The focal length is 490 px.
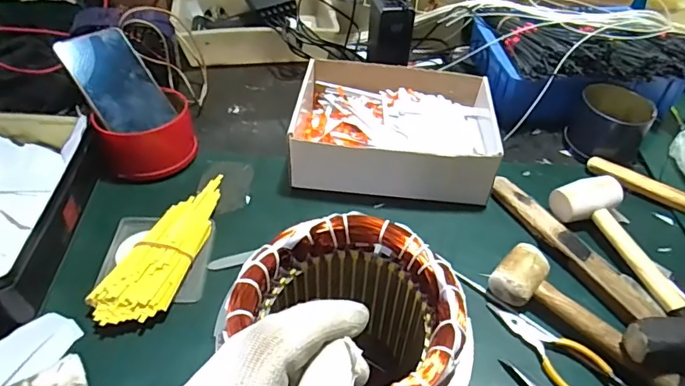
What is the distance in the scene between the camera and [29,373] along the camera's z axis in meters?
0.432

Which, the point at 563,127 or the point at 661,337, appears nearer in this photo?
the point at 661,337

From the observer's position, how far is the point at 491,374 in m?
0.443

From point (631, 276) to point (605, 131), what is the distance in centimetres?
20.8

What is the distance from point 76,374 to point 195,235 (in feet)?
0.509

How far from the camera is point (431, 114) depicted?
2.119 ft

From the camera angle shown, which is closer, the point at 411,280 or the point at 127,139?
the point at 411,280

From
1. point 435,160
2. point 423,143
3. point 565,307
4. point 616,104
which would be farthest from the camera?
point 616,104

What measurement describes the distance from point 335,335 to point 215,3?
0.779m

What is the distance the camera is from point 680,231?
564mm

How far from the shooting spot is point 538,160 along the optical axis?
25.67 inches

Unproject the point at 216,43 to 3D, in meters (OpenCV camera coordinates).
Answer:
(-0.186, -0.224, 0.737)

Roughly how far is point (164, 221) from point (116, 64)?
0.693ft

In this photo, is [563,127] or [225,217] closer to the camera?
[225,217]

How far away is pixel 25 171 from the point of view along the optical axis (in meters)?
0.559

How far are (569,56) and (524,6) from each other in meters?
0.153

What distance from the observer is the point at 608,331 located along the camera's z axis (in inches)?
17.40

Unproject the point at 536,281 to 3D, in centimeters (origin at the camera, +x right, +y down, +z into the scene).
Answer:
(19.1, 8.7, 46.8)

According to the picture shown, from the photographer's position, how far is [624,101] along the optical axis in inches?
25.74

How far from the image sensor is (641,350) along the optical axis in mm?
404

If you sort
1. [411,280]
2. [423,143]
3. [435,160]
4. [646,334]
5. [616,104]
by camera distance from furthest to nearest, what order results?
[616,104], [423,143], [435,160], [646,334], [411,280]

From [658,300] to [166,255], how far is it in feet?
1.631

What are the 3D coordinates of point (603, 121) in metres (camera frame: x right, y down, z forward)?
(0.350, -0.095, 0.620)
